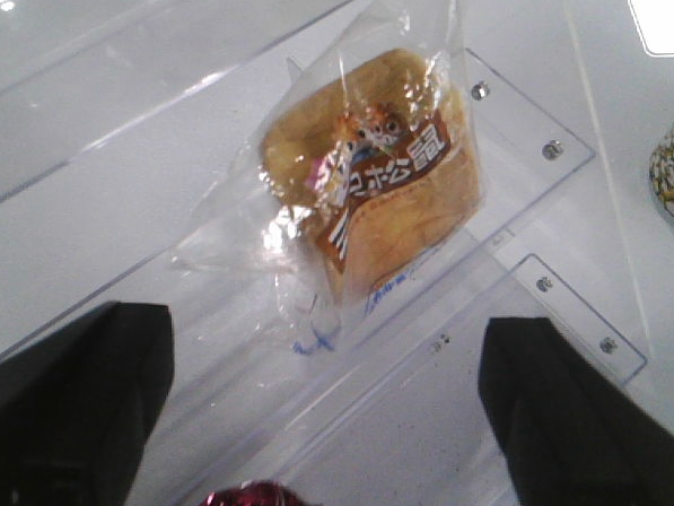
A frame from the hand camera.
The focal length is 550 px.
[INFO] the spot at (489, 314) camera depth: 331 mm
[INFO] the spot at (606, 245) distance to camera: 349 mm
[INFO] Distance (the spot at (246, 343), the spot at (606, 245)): 229 mm
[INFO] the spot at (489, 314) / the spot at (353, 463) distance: 115 mm
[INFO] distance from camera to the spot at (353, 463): 296 mm
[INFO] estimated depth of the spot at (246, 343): 323 mm
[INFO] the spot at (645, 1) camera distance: 437 mm
